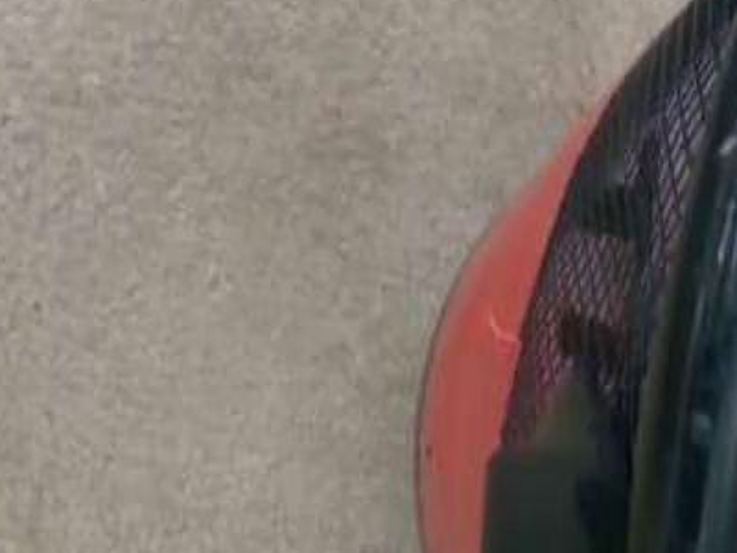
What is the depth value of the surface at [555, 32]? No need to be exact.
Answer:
42 cm.
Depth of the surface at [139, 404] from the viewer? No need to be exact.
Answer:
36 cm.
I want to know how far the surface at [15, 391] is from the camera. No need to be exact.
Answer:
36 cm.
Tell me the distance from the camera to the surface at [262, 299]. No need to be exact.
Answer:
38 cm.
